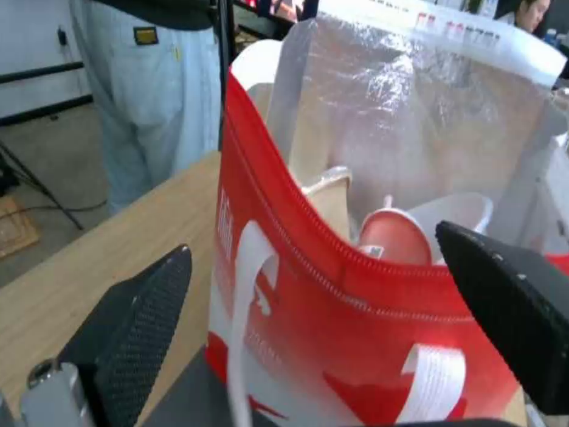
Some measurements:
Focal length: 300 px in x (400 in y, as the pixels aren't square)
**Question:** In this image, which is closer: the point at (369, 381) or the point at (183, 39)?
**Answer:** The point at (369, 381) is the nearer one.

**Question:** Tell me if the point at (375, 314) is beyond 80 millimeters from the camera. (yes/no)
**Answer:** Yes.

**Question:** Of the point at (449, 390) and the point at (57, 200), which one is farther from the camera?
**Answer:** It's the point at (57, 200).

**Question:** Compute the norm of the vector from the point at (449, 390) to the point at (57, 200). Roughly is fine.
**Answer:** 1838 millimeters or so.

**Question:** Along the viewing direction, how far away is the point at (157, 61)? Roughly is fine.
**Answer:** Maybe 723 millimeters.

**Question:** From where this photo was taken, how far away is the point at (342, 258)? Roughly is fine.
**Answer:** 152 millimeters.

